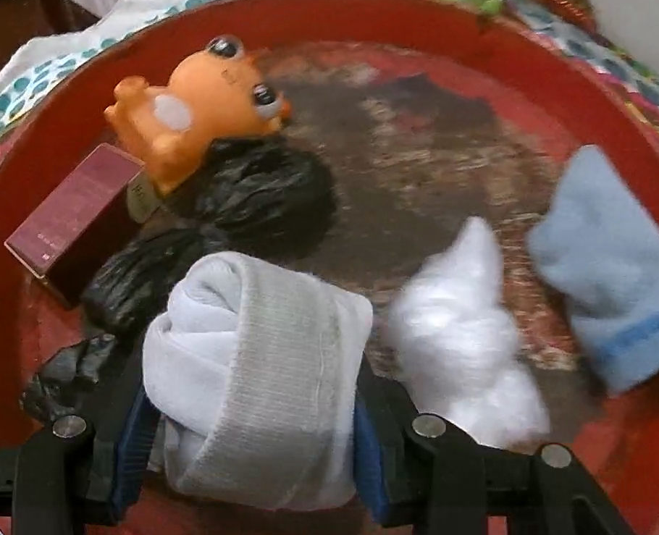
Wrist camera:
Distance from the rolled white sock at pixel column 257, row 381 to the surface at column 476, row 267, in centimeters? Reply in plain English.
8.4 cm or so.
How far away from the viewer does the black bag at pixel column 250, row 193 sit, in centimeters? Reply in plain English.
Somewhere near 15.4 cm.
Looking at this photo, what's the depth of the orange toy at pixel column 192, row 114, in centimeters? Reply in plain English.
The orange toy at pixel column 192, row 114 sits about 16.5 cm away.
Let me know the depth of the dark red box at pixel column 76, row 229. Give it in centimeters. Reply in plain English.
It's roughly 14.3 cm from the lens.
